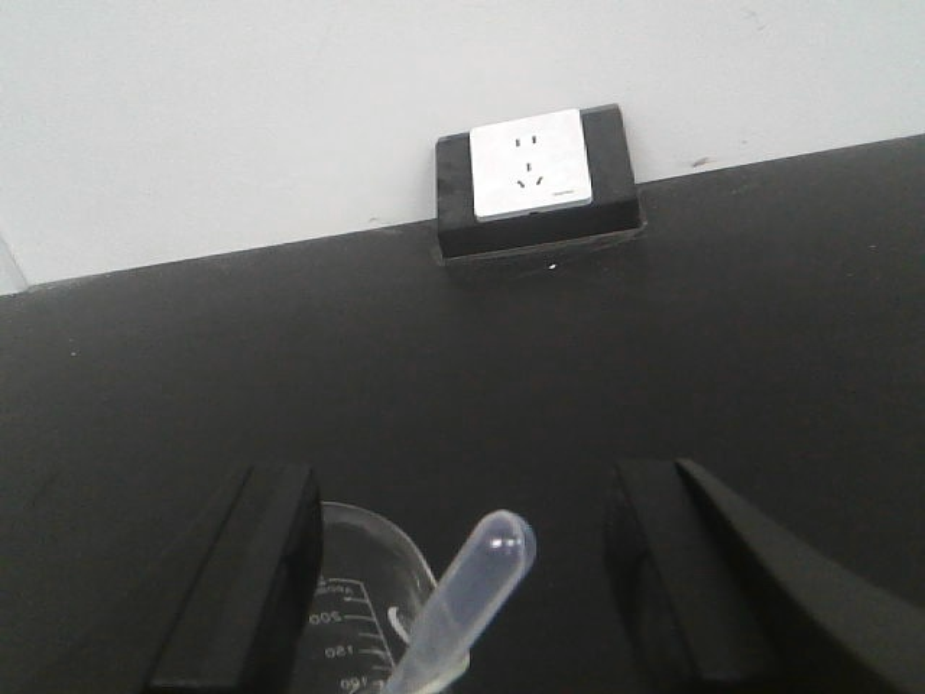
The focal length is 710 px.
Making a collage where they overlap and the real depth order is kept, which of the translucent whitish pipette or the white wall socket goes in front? the translucent whitish pipette
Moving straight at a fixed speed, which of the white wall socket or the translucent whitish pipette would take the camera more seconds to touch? the white wall socket
